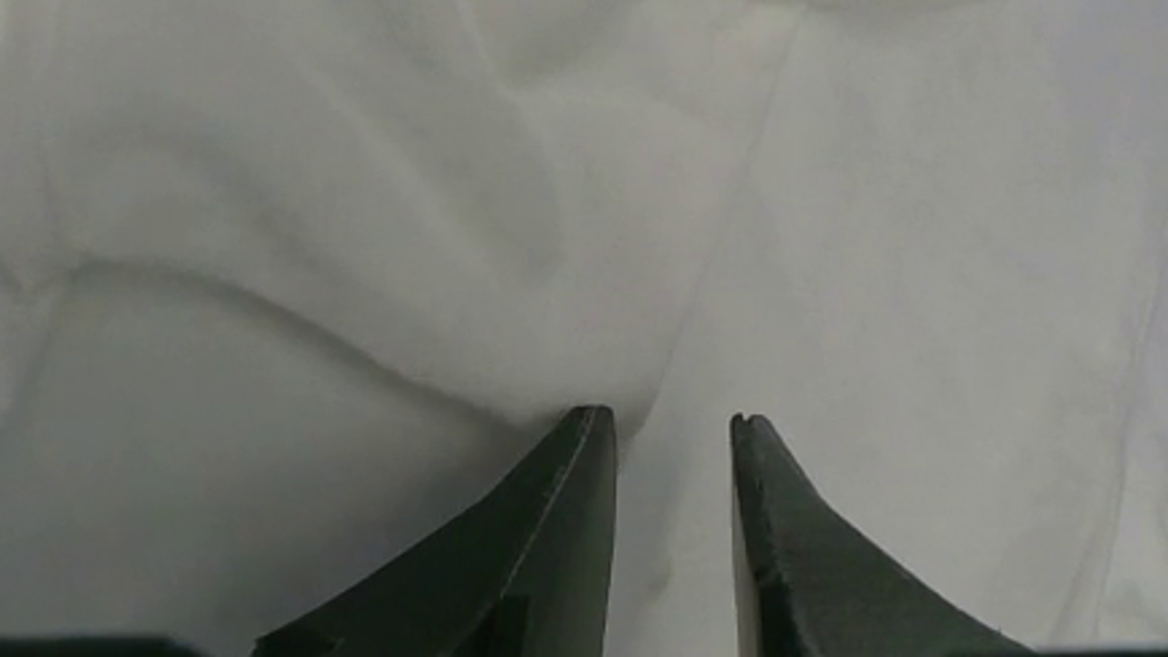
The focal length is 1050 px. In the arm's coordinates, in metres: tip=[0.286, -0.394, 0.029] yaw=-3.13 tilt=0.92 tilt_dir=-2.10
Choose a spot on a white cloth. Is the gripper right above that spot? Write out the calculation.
White cloth: pixel (388, 6)
Spot straight below the gripper: (609, 406)
Offset right in the image: about -0.033 m
Offset up in the image: about 0.057 m
Image right, in the arm's axes = (cos(yaw), sin(yaw)) = (cos(-3.13), sin(-3.13)) = (-1.000, -0.012)
Image up, in the arm's axes = (-sin(yaw), cos(yaw)) = (0.012, -1.000)
Move = offset right * image right + offset up * image up = -0.033 * (-1.000, -0.012) + 0.057 * (0.012, -1.000) = (0.034, -0.057) m
New position = tip + move = (0.286, -0.394) + (0.034, -0.057) = (0.320, -0.451) m
Length of the move = sqrt(0.034^2 + (-0.057)^2) = 0.066 m
Lined up (within 0.02 m)? 0.066 >= 0.02, so no
